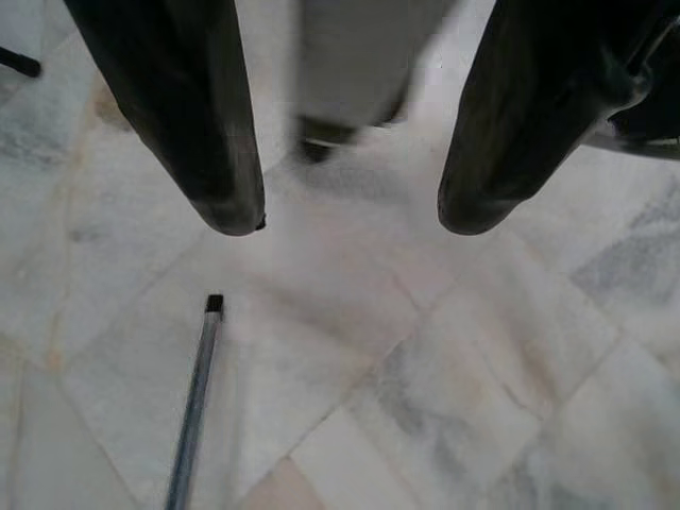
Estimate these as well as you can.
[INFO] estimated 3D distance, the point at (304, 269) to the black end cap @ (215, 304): 0.138 meters
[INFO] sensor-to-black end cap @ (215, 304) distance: 0.601 meters
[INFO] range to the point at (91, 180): 0.594 meters
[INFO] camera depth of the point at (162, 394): 0.612 meters
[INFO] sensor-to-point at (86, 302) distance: 0.599 meters
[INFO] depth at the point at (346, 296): 0.632 meters
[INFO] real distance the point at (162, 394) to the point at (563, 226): 0.666 meters
